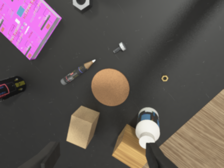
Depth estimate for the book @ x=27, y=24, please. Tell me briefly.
About 37.7 cm from the camera.
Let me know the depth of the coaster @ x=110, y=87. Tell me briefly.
Roughly 38.9 cm from the viewpoint.
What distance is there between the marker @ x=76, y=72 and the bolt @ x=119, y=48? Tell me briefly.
Looks like 12.6 cm.
